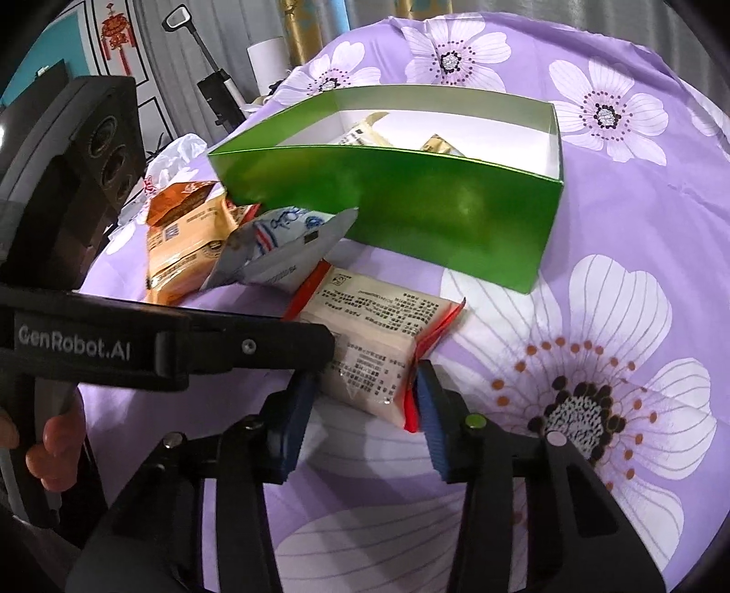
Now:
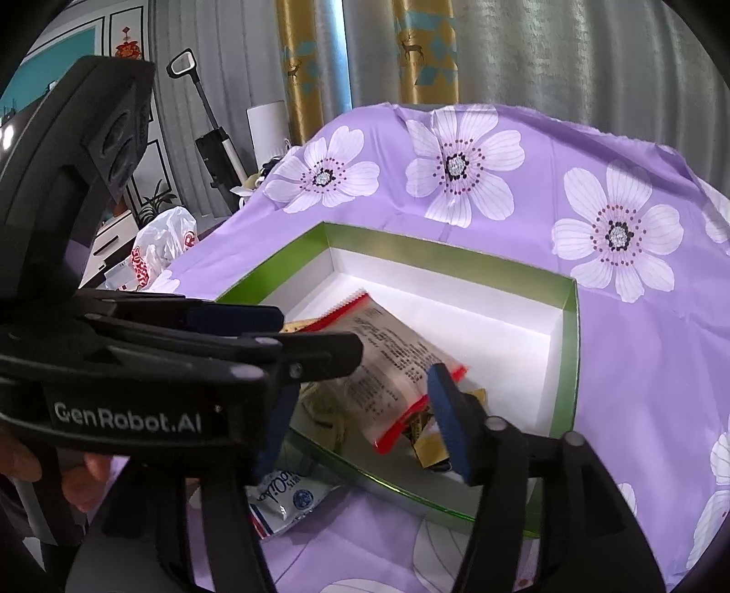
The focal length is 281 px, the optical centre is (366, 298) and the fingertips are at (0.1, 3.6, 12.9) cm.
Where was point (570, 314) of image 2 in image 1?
[554, 135]
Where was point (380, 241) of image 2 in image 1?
[382, 96]
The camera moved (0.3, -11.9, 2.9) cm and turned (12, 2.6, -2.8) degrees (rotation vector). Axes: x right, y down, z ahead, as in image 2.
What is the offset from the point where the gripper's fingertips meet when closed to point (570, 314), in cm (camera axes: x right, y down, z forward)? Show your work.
In image 1: (554, 135)
Lens distortion: too large to triangulate
Depth by eye ≈ 17.6 cm
Right of the camera ≈ 15.9 cm
Down from the camera ≈ 1.2 cm
From the fingertips = (right, down, depth) − fingertips = (15.9, 1.2, 17.6) − (0.1, 3.6, 12.9) = (15.8, -2.4, 4.7) cm
Between the fingers? no
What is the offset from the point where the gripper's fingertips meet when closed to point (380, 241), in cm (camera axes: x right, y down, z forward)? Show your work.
In image 1: (382, 96)
Lens distortion: too large to triangulate
Depth by eye ≈ 28.1 cm
Right of the camera = (x − centre x) × depth / focal length = (380 − 366) × 28.1 / 281 = 1.4 cm
Down from the camera = (y − centre y) × depth / focal length = (241 − 298) × 28.1 / 281 = -5.7 cm
From the fingertips = (right, down, depth) − fingertips = (1.4, -5.7, 28.1) − (0.1, 3.6, 12.9) = (1.3, -9.3, 15.2) cm
Between the fingers? no
